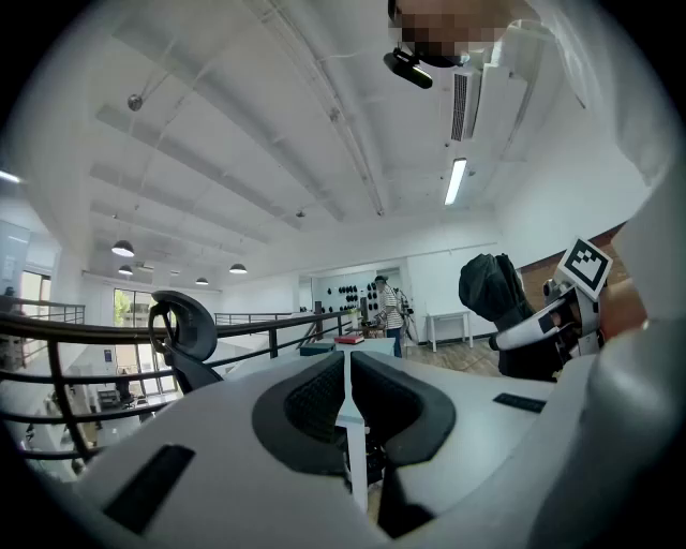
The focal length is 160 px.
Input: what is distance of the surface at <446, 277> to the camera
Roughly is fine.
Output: 3.3 m
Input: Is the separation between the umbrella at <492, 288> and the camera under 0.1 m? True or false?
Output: False
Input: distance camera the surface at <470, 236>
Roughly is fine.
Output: 3.3 m
